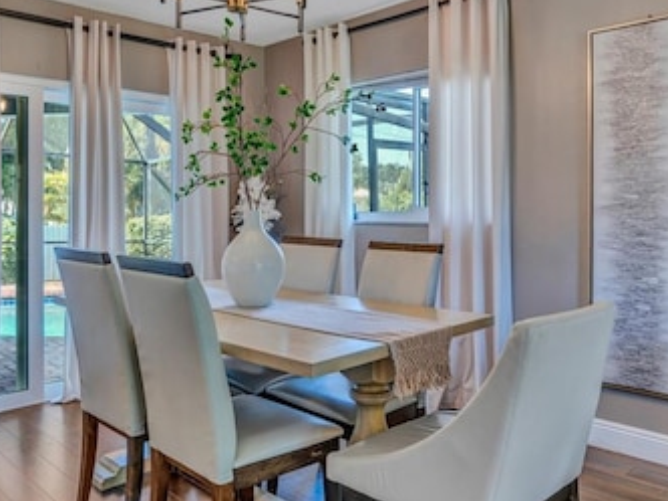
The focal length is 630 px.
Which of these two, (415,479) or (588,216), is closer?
(415,479)

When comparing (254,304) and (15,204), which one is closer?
(254,304)

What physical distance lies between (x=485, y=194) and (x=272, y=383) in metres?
1.75

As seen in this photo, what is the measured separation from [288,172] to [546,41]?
2.13m

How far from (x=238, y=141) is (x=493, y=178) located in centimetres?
170

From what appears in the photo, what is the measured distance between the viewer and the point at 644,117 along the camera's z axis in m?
3.02

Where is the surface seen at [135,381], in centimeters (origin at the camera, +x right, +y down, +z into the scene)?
(-71, 47, 222)

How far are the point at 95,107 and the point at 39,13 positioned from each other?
2.09 feet

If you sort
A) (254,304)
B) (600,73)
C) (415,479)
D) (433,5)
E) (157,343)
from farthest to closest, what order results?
(433,5) → (600,73) → (254,304) → (157,343) → (415,479)

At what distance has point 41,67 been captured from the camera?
385cm

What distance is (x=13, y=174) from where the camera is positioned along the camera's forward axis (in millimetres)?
3833

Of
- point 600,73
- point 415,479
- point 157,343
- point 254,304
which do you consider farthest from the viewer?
point 600,73

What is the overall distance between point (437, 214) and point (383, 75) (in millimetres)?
1075

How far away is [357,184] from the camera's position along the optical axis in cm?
451

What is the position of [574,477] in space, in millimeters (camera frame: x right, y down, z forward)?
(678, 643, 1772)

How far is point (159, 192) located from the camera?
443 cm

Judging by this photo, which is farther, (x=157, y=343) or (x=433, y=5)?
(x=433, y=5)

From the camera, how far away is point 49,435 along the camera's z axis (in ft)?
11.0

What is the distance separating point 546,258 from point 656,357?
736 mm

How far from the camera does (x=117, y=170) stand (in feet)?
13.2

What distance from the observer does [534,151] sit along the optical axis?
136 inches

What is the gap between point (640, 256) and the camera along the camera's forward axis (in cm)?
304

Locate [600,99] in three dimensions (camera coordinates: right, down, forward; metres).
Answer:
(1.33, -0.75, 3.16)
